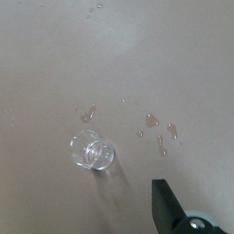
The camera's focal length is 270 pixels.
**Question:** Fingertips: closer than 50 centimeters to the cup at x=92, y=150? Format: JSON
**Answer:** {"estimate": true}

